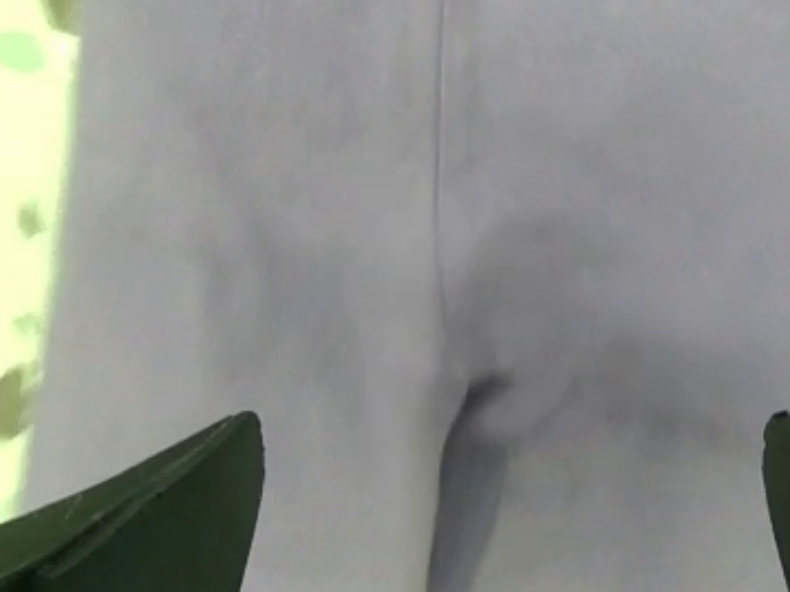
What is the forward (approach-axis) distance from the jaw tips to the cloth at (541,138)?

8.6 centimeters

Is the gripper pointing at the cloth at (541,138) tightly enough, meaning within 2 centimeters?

Yes

